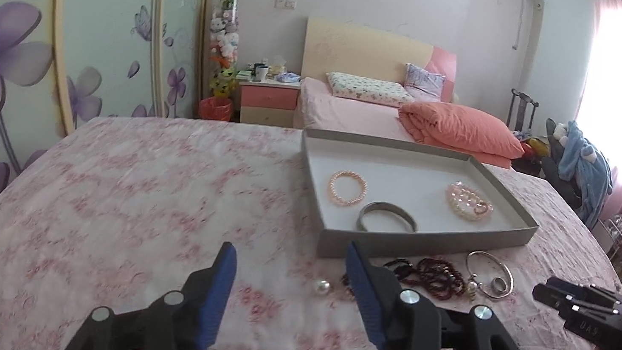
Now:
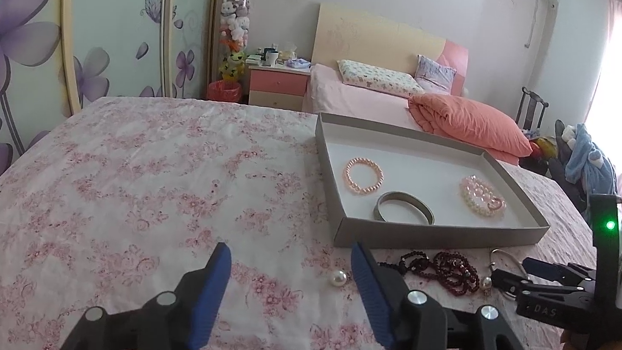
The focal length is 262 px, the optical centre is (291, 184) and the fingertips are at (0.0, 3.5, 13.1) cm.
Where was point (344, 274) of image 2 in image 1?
[326, 283]
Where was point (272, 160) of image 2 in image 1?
[258, 177]
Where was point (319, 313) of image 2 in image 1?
[303, 320]
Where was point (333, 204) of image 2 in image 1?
[315, 218]
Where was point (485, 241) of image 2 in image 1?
[470, 245]
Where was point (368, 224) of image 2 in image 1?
[351, 235]
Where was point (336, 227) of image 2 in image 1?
[317, 239]
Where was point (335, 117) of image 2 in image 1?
[319, 132]
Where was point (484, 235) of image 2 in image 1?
[469, 240]
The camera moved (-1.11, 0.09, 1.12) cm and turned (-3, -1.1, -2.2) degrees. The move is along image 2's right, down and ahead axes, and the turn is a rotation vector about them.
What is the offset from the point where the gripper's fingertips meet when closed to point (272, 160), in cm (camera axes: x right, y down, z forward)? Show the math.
Same point in image 1: (258, 177)
Lens distortion: small
Without the rotation = (258, 177) rotated by (3, 1.1, 2.2) degrees = (264, 162)
Shift in x = 264 - 272 = -8 px, too small to triangulate
Depth ≈ 30.5 cm
Right of the camera = (x - centre x) · depth / focal length = (272 - 291) · 30.5 / 262 = -2.2 cm
Down from the camera = (y - centre y) · depth / focal length = (160 - 184) · 30.5 / 262 = -2.8 cm
From the fingertips = (right, down, depth) - fingertips = (-2.2, -2.8, 30.5) - (0.0, 3.5, 13.1) = (-2.2, -6.3, 17.4) cm
Between the fingers? no
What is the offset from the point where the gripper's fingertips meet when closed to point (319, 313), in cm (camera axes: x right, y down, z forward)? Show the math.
Same point in image 1: (303, 320)
Lens distortion: too large to triangulate
Depth ≈ 16.4 cm
Right of the camera ≈ 1.9 cm
Down from the camera ≈ 8.9 cm
From the fingertips = (right, down, depth) - fingertips = (1.9, 8.9, 16.4) - (0.0, 3.5, 13.1) = (1.9, 5.4, 3.3) cm
Between the fingers? no
